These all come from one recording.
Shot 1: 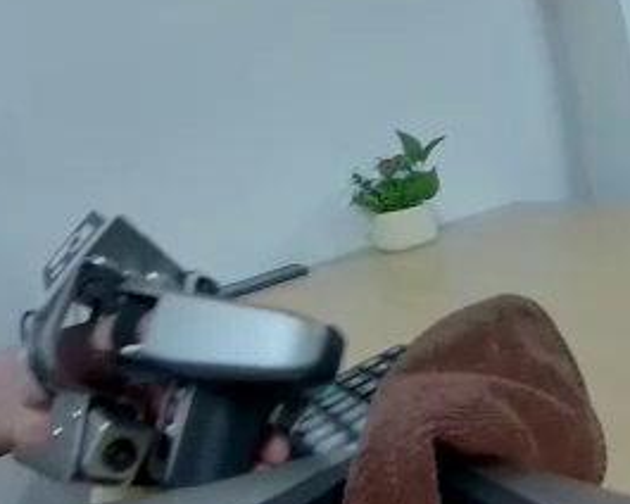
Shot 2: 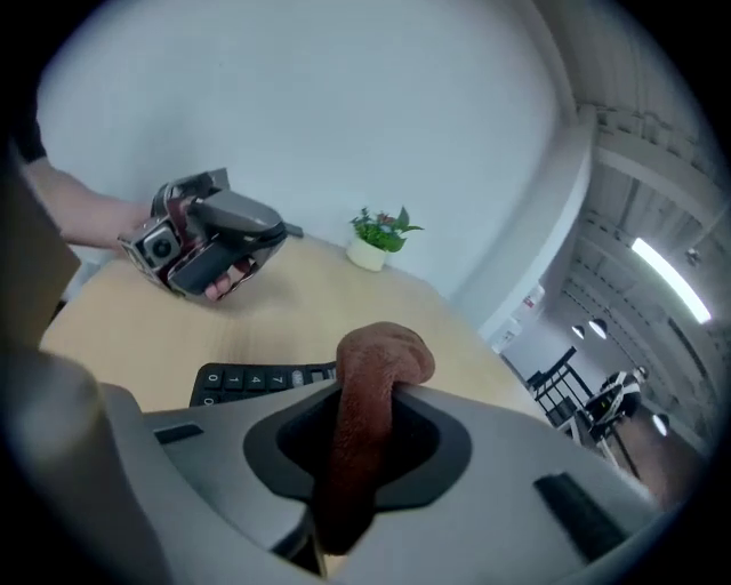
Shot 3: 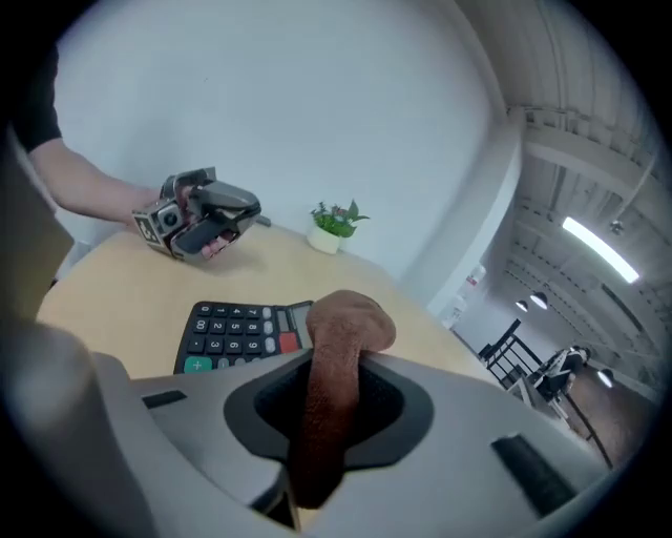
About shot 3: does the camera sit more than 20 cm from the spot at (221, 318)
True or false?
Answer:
False.
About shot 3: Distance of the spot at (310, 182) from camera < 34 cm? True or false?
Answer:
False.
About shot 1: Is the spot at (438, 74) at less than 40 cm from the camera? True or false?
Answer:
False.
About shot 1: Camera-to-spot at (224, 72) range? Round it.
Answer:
Depth: 67 cm.
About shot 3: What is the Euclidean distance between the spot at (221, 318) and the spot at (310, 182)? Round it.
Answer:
About 60 cm apart.
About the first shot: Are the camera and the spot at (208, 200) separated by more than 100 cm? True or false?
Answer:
False.
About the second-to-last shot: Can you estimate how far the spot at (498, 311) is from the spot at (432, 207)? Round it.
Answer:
Just about 92 cm.
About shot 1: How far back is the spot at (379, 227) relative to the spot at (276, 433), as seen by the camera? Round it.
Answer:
Roughly 52 cm.
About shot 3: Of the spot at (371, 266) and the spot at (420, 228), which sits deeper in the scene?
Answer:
Farther: the spot at (420, 228)
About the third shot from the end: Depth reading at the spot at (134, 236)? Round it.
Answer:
It's 21 cm away.
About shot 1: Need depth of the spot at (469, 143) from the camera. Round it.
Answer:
Looks like 90 cm.
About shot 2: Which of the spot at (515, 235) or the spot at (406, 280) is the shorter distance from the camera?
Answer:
That would be the spot at (406, 280).
